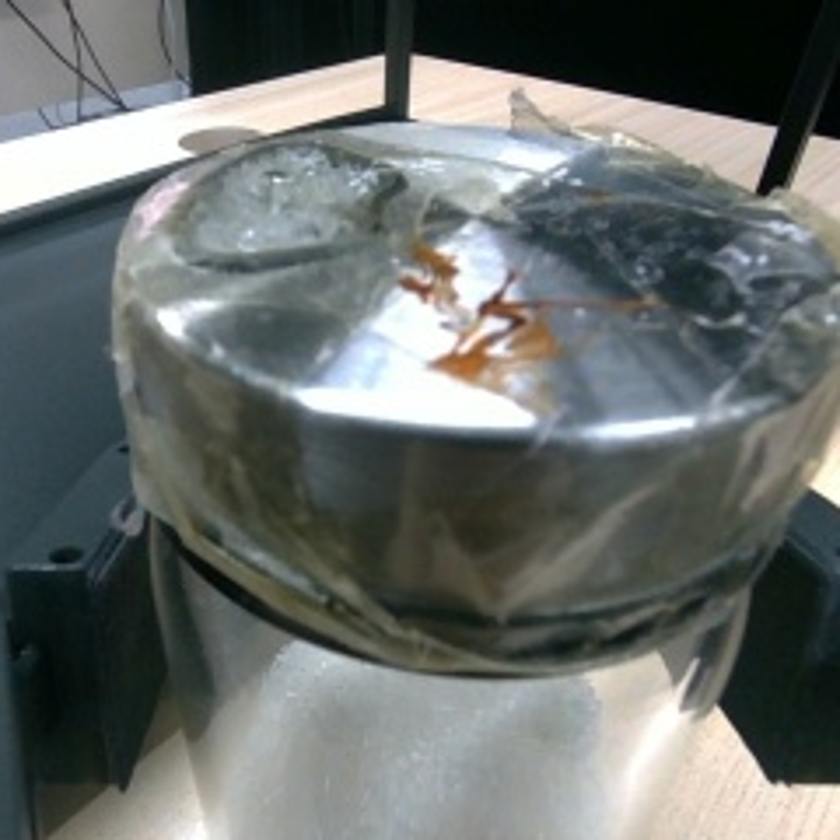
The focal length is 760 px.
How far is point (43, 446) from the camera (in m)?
0.23
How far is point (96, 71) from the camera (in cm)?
161.4
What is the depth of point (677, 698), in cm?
6.8
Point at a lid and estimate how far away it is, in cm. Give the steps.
Pixel: (488, 341)
Endpoints: (121, 375), (827, 426)
Apparent size = sqrt((827 - 121)^2 + (426 - 375)^2) = 708 px
True size ≈ 5.3 cm
Distance = focal length * true size / apparent size = 760 * 5.3 / 708 = 5.7 cm
